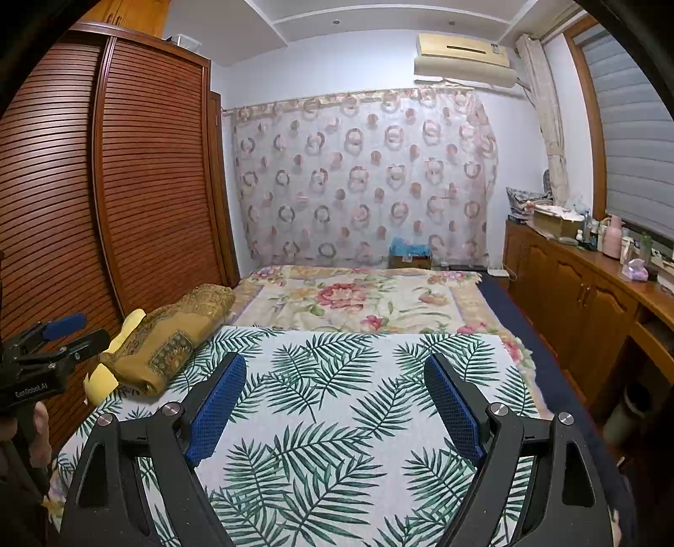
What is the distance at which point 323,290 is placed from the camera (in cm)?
131.0

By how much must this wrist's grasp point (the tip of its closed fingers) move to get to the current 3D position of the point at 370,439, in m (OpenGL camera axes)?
(0.036, -0.128, -0.120)

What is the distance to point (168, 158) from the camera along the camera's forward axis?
86.9 centimetres

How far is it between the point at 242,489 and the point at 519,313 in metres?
1.174

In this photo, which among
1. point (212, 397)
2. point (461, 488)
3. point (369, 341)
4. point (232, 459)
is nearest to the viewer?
point (212, 397)

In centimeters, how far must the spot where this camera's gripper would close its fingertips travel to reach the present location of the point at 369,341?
30.4

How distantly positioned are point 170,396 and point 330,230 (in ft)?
6.319

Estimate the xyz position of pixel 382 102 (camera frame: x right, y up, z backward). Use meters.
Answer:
(0.359, 1.439, -1.653)

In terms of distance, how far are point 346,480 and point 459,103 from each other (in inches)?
90.96

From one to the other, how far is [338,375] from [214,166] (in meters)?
1.336

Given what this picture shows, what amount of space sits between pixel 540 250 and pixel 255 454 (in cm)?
186.6

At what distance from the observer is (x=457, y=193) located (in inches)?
71.09

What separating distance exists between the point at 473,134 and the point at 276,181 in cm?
166.7

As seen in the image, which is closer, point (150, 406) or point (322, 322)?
point (150, 406)

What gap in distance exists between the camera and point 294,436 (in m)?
0.258

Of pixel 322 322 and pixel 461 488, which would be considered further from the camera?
pixel 322 322

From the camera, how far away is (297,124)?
182.5 cm

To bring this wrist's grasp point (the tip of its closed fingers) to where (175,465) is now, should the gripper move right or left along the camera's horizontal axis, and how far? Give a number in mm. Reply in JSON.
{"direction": "left", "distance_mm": 44}

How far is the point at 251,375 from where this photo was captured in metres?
0.359

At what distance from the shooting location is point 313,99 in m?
1.720

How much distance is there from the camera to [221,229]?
1.364 meters

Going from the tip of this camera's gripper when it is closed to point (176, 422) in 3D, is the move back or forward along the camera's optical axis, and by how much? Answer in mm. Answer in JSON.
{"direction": "back", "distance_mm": 63}

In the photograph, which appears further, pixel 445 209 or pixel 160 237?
pixel 445 209

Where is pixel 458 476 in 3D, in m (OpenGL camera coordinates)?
(0.118, -0.183, -0.185)

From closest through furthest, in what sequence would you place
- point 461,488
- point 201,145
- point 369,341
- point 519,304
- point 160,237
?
point 461,488, point 369,341, point 160,237, point 201,145, point 519,304

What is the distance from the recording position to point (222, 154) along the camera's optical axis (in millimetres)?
1796

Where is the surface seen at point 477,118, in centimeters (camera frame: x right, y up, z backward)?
(111.7, 134.3, -153.8)
